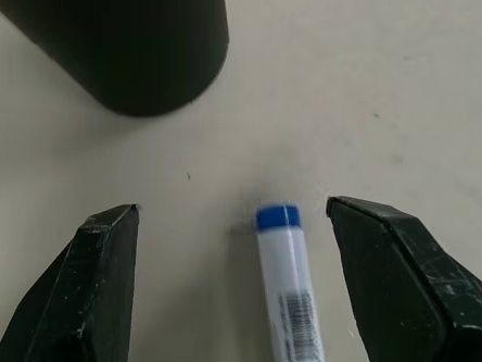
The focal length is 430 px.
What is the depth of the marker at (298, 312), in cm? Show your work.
Actual span ≈ 1.2 cm
Edges: (268, 318), (315, 310)
Span in pixels = √((315 − 268)² + (318 − 310)²) = 48 px
Distance = focal length × actual span ÷ span in pixels = 430 × 1.2 ÷ 48 = 10.8 cm
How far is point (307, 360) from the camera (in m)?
0.107
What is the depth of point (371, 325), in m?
0.082
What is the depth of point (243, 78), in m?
0.156
